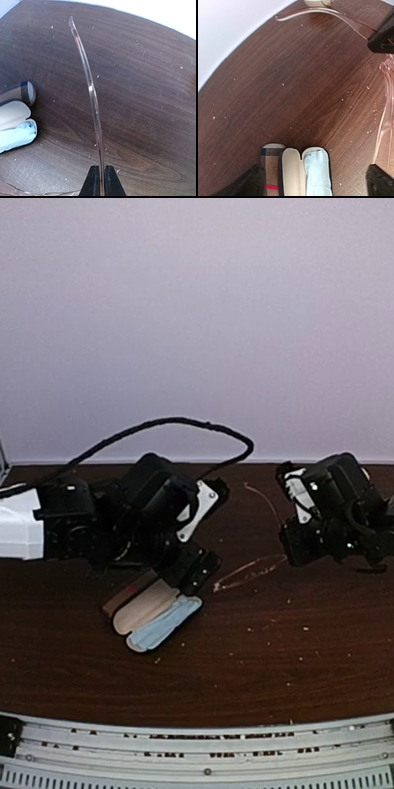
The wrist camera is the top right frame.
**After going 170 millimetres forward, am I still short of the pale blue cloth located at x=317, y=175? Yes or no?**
no

